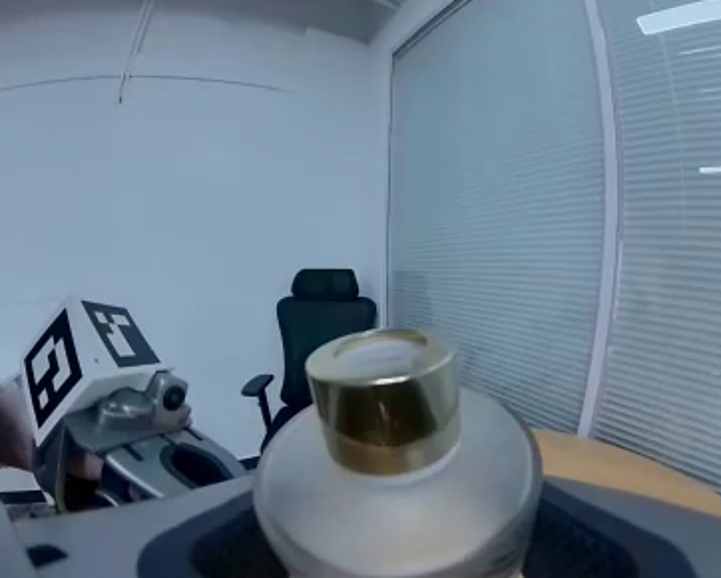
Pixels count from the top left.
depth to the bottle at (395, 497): 0.05 metres
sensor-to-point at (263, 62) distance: 1.51 metres
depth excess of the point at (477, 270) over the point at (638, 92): 0.52 metres
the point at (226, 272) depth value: 1.53 metres
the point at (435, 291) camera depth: 1.24 metres
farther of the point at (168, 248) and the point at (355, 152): The point at (355, 152)
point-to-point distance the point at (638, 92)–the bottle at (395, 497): 0.97 metres
